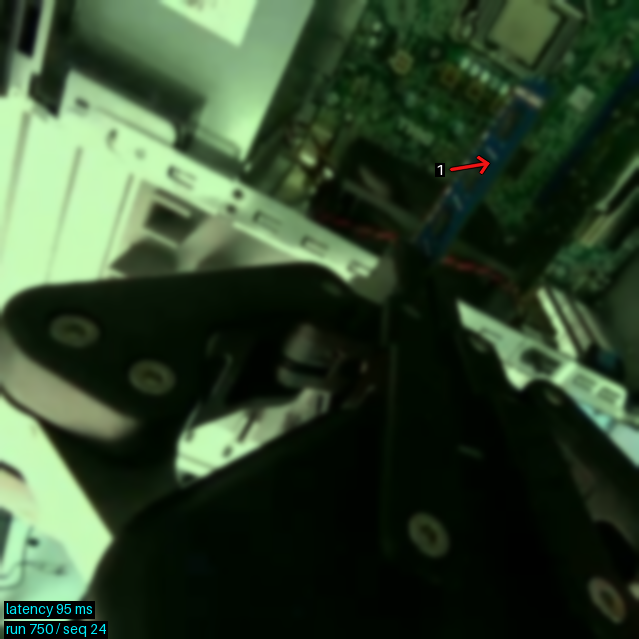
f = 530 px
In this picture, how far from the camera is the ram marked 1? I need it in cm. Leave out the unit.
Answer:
14.8
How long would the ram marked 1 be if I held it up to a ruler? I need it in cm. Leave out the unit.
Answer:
5.8
